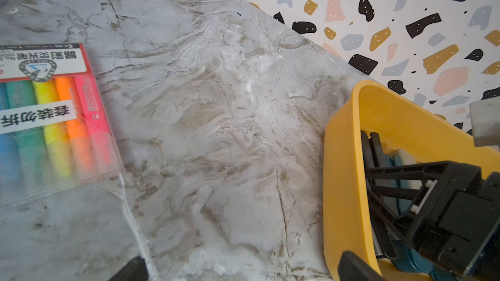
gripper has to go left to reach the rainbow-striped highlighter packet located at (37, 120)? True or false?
True
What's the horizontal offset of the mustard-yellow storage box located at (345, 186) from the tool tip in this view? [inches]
4.1 in to the right
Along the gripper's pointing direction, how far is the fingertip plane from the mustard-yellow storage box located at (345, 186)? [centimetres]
9.1 cm
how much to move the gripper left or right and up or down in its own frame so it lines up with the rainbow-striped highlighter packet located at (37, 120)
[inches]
6.3 in to the left, 1.7 in up
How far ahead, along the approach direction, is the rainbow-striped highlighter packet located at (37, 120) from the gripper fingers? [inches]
3.4 in
